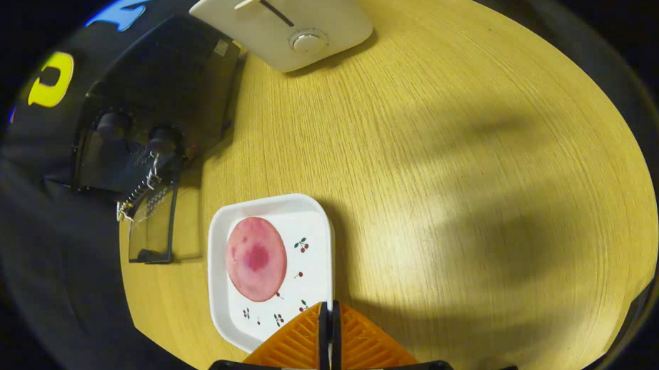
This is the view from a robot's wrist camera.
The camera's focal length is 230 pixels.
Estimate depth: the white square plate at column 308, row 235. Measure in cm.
16.4 cm
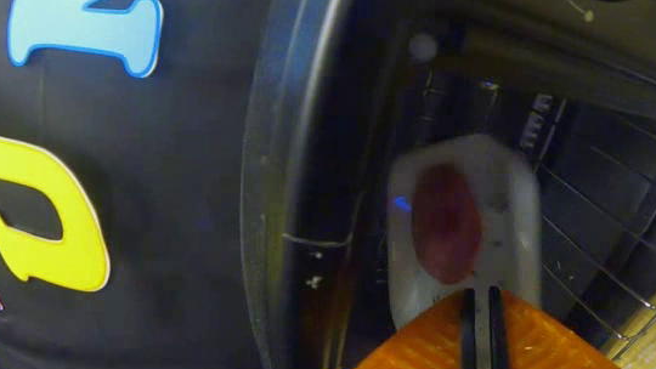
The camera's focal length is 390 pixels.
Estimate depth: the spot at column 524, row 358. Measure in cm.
8.3 cm
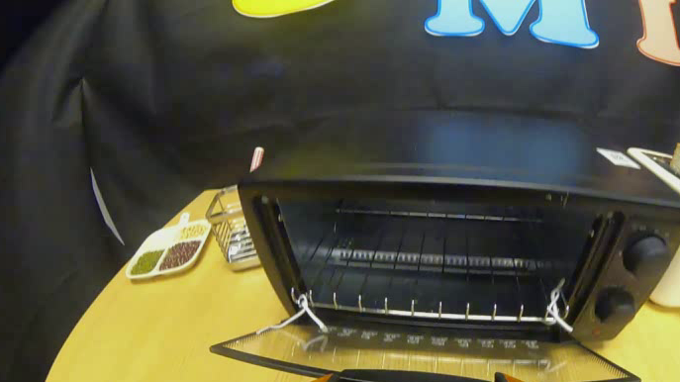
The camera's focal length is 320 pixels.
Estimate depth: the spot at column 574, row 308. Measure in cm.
19.1 cm
